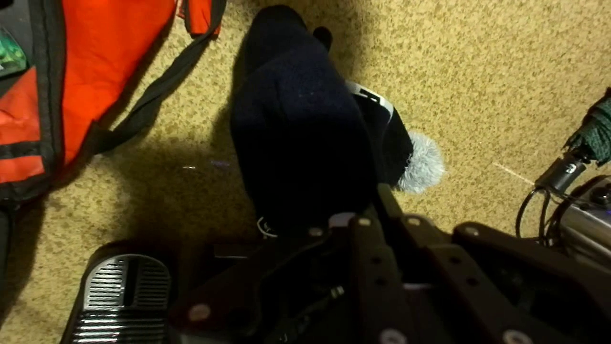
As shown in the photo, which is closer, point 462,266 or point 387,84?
point 462,266

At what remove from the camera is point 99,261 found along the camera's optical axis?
0.365 metres

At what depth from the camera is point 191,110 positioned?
38.2 cm

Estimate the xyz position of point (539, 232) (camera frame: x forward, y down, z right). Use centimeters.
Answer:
(67.9, 11.6, 44.9)

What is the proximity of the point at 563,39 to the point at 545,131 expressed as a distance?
14.1 centimetres

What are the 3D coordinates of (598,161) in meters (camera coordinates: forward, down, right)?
(0.560, -0.018, 0.464)

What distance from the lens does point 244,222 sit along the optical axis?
0.457 m

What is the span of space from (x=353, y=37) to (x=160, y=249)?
1.134ft

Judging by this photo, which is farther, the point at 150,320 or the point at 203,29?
the point at 150,320

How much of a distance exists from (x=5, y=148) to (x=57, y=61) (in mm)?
78

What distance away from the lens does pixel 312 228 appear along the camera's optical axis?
0.122m

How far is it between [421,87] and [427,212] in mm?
208

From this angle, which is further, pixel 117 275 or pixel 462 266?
pixel 117 275

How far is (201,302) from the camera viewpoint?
0.088m

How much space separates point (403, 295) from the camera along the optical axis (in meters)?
0.083

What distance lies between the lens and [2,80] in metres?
0.304

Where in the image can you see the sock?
(296, 114)

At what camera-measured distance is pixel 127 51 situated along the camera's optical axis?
0.906 feet
